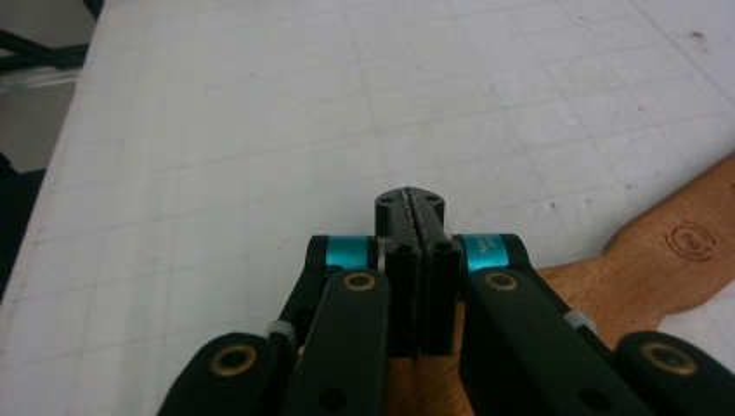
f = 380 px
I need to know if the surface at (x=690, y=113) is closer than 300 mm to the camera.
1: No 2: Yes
2: Yes
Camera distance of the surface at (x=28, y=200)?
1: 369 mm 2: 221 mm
2: 221 mm
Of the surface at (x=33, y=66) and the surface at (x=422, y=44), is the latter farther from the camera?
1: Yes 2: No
2: No
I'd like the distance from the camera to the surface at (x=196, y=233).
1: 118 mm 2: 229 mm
1: 118 mm
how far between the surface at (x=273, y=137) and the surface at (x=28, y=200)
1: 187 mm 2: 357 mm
1: 187 mm
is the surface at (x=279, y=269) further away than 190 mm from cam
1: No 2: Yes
1: No
